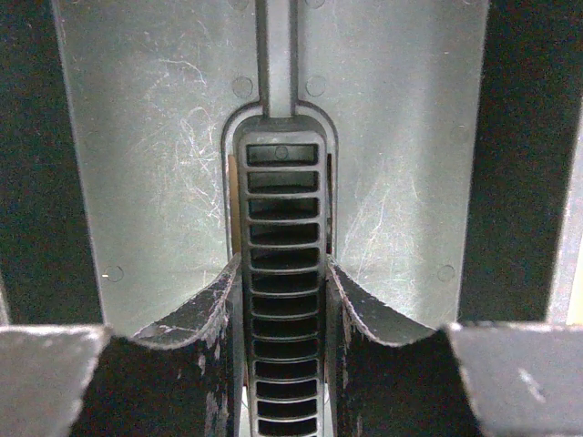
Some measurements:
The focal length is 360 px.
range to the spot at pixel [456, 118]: 15.9 cm
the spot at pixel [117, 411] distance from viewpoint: 3.3 cm
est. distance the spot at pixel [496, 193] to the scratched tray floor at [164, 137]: 14.4 cm
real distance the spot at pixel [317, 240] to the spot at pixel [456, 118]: 9.2 cm
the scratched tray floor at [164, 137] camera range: 15.3 cm
